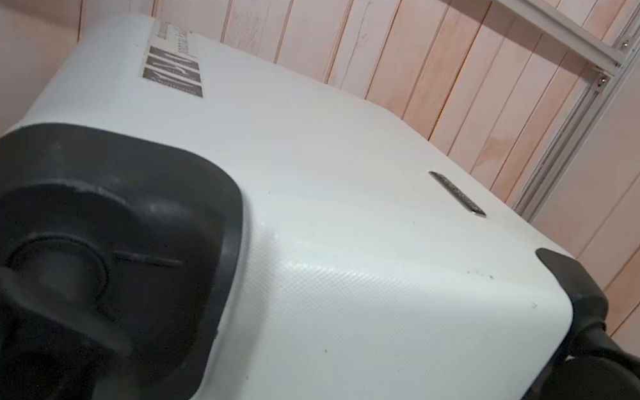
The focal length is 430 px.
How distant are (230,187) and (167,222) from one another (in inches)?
0.94

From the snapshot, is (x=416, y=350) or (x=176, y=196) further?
(x=416, y=350)

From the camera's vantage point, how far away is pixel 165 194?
0.134 m

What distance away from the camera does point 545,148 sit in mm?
811

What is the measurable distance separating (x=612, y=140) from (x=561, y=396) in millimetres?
689

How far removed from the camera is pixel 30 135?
137 millimetres

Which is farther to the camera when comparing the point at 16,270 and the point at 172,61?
the point at 172,61

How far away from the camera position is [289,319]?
140mm

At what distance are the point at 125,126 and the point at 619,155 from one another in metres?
0.810

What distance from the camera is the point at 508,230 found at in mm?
242

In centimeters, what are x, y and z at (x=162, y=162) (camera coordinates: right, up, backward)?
(-4.8, 1.0, -14.2)

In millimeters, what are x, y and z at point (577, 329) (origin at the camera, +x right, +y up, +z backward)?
(130, -61, -201)

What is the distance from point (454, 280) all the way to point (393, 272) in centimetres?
2.9

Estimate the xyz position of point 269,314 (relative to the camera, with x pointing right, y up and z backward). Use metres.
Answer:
(-0.016, -0.035, -0.138)

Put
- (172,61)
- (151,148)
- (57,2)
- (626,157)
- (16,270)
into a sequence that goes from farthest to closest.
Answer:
1. (626,157)
2. (57,2)
3. (172,61)
4. (151,148)
5. (16,270)

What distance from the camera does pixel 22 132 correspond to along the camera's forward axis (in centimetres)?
13.8

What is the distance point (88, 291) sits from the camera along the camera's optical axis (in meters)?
0.123

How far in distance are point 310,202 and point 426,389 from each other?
89 millimetres

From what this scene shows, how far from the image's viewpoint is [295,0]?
22.14 inches

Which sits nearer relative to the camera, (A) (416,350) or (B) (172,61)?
(A) (416,350)

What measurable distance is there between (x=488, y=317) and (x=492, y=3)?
598 mm

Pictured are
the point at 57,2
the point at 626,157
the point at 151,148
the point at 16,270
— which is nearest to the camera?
the point at 16,270

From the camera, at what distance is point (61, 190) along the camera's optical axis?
0.124 metres
